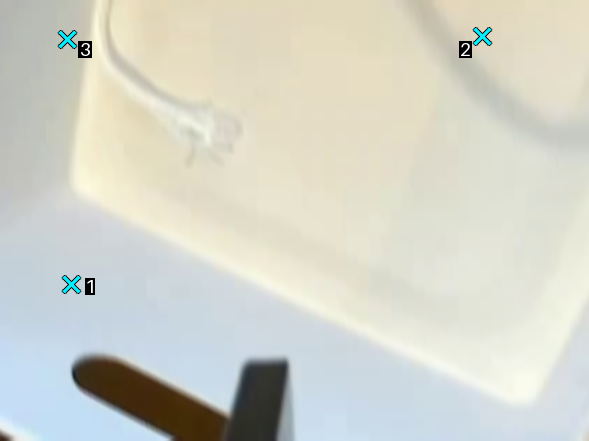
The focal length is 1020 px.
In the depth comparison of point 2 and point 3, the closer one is point 2.
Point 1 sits 47.6 centimeters from the camera.
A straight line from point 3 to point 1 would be 11.5 centimeters long.
